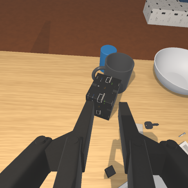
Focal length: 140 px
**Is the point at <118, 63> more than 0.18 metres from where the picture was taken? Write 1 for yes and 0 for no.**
1

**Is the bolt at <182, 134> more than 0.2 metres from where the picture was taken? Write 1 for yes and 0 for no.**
1

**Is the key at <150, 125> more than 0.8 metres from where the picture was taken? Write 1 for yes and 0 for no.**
0

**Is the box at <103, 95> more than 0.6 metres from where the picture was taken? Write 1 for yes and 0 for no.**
0

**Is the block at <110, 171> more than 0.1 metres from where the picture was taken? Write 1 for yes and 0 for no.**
1

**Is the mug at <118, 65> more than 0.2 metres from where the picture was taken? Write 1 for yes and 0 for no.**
1

